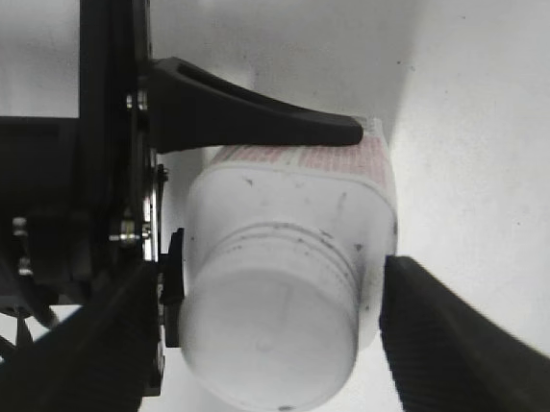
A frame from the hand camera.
proximity winner the spot at (106, 409) vs the spot at (285, 122):
the spot at (106, 409)
further back: the spot at (441, 193) or the spot at (322, 254):
the spot at (441, 193)
nearer the camera, the cap @ (274, 341) or the spot at (305, 2):
the cap @ (274, 341)
depth at the spot at (36, 103):
0.229 metres
the spot at (468, 158) camera range:
0.205 metres
